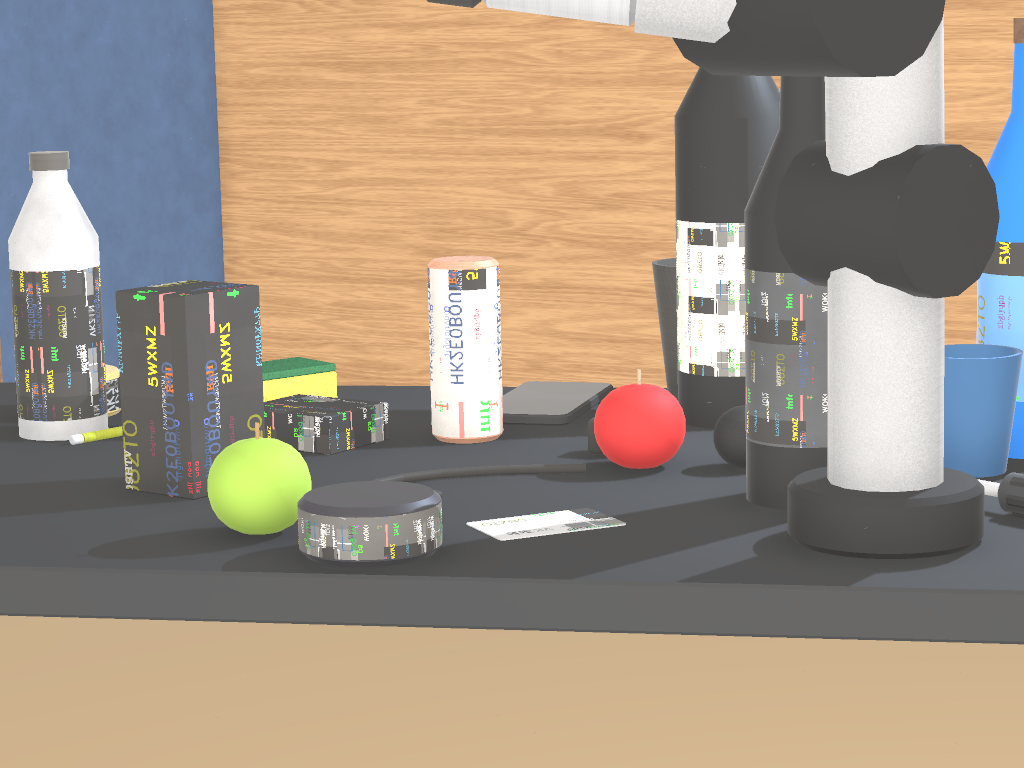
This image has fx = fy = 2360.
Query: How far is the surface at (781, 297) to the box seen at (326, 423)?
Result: Estimated: 0.39 meters.
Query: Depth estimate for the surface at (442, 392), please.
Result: 1.73 meters.
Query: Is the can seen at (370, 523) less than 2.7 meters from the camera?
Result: yes
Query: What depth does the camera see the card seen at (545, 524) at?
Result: The card seen at (545, 524) sits about 1.46 meters away.
